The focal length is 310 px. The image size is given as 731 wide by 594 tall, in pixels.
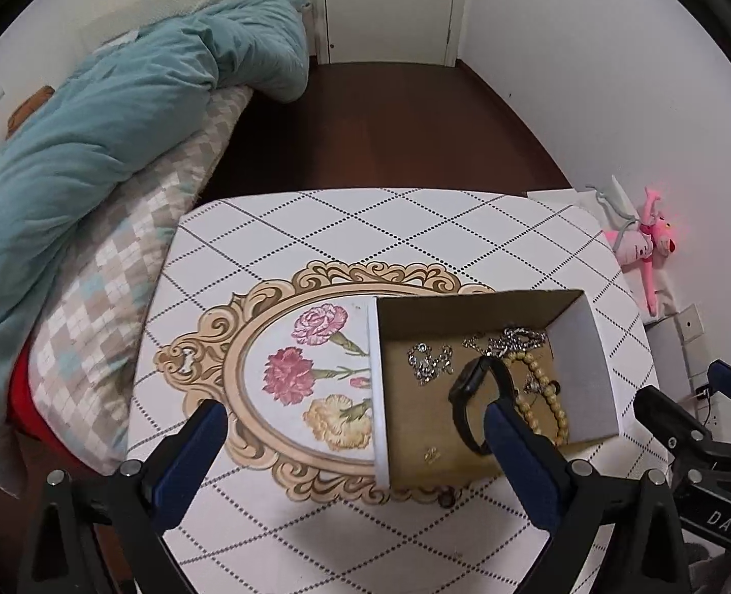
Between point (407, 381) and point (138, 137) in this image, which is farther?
point (138, 137)

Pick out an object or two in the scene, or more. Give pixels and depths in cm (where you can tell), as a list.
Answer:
- open cardboard box [580,367]: 20.9 cm
- black band [473,397]
- beige bead bracelet [547,392]
- teal duvet [72,158]

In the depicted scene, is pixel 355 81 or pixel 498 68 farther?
pixel 355 81

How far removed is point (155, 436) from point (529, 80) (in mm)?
1652

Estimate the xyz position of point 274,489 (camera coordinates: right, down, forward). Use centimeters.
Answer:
(-6.8, 14.6, 19.7)

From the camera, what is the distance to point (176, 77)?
0.30 m

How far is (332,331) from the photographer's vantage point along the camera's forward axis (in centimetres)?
26.4

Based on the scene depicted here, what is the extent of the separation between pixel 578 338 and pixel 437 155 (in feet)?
3.52

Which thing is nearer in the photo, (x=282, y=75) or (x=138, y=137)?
(x=138, y=137)

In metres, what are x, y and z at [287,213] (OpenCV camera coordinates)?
(-0.085, -0.093, 0.329)

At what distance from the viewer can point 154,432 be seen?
209 millimetres

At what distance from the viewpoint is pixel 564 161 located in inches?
37.14

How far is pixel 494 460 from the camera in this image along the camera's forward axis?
20.8cm

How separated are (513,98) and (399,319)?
5.154 ft

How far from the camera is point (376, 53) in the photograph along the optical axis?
5.289 feet

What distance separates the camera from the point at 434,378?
24.2 centimetres

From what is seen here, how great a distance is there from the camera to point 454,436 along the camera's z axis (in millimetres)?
219

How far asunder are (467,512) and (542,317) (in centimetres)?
17.4
